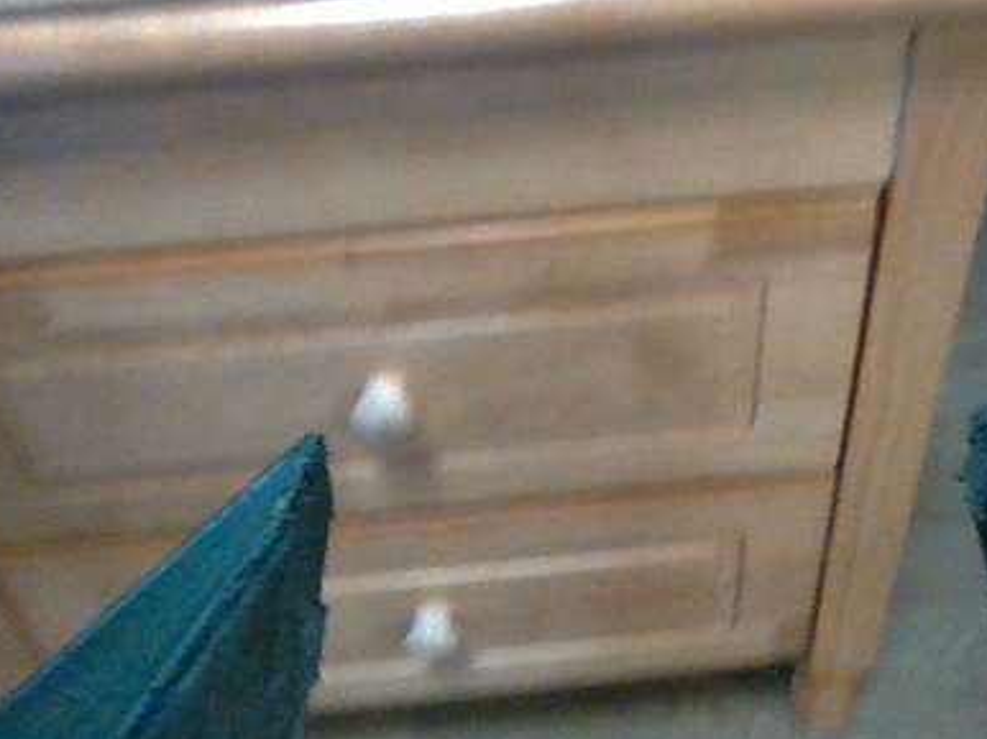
**Question:** Along the tool's pointing axis, how far past the tip is the knob seen at <382, 418>, in centimeters?
**Answer:** 23.4

**Question:** Are my fingertips within 13 cm of the drawer seen at <614, 349>?
**Answer:** No.

**Question:** left/right distance from the fingertips to the knob seen at <382, 418>
(in centimeters)
**Answer:** left by 7.5

